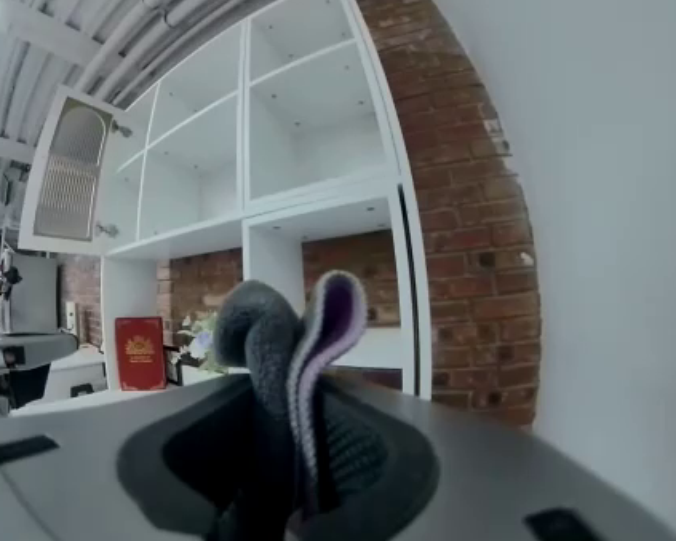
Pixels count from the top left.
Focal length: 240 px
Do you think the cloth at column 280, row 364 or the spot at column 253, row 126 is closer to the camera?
the cloth at column 280, row 364
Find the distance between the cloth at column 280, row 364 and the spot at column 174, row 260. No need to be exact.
106 cm
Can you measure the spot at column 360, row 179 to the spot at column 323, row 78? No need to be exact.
32 cm
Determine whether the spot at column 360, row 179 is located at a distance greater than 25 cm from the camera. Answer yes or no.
yes
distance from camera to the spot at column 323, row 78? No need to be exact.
46 cm
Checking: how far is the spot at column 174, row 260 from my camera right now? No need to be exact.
90 cm
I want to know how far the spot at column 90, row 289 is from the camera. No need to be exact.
121 cm
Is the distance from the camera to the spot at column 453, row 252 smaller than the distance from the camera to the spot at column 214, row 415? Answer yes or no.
no
